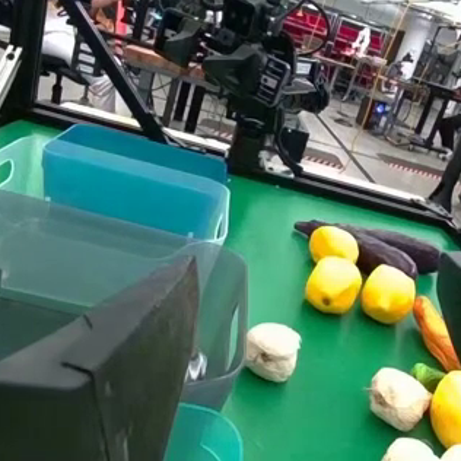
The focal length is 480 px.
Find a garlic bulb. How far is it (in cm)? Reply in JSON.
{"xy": [272, 350], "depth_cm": 34.7}
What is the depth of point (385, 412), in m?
0.335
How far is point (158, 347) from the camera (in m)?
0.079
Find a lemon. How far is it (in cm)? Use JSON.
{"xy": [333, 242], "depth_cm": 54.2}
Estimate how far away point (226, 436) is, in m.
0.204
